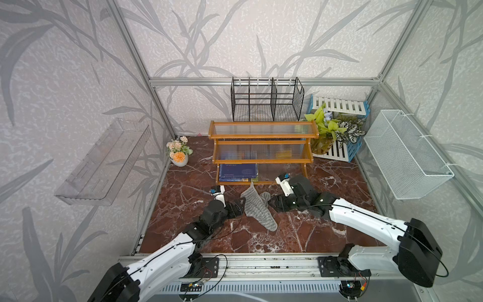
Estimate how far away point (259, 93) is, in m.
1.046
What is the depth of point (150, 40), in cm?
82.6
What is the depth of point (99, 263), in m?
0.682
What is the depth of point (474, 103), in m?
0.576
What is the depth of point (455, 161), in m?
0.624
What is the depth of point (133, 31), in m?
0.796
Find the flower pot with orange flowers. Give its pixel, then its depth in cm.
(178, 152), 99.3 cm
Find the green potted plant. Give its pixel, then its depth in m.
(331, 129), 0.924 m
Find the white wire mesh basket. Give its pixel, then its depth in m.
(415, 163), 0.631 m
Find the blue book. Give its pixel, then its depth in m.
(249, 173), 0.995 m
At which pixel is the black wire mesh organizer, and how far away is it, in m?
(253, 100), 1.070 m
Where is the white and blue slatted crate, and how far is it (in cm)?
(360, 110), 97.5 cm
